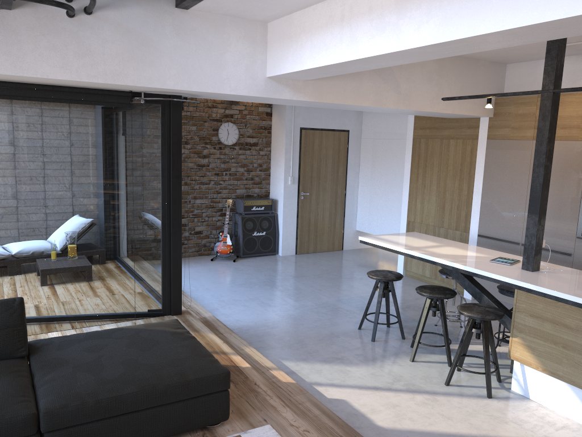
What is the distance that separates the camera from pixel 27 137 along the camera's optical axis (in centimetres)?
430

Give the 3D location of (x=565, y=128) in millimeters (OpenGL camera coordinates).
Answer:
(2831, 1010, -5202)

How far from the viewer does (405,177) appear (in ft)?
23.8

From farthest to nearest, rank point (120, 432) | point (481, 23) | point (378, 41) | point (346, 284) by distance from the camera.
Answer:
point (346, 284) → point (378, 41) → point (120, 432) → point (481, 23)

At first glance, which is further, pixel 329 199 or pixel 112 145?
pixel 329 199

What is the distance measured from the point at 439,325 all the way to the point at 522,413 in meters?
1.77

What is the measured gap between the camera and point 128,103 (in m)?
4.27

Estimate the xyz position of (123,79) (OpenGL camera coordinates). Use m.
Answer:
(-1.26, 1.10, -3.78)

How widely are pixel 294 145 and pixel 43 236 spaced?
15.1 feet

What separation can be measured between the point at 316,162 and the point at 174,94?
432 centimetres

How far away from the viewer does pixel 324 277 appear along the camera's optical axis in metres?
7.15

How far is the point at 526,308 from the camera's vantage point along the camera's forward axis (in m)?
3.74

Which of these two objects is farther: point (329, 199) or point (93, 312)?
point (329, 199)

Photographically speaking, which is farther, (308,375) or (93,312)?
(93,312)

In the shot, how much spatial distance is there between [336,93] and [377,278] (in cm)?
181

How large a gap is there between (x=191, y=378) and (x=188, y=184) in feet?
17.7

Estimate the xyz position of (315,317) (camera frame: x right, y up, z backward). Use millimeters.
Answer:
(264, -993, -5510)

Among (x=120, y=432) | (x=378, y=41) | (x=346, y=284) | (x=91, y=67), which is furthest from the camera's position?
(x=346, y=284)

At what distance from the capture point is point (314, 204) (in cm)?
859

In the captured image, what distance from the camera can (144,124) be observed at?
4.51 metres

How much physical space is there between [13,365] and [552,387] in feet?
11.8

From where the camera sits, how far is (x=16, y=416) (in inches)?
94.3

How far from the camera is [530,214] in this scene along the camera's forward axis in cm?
406
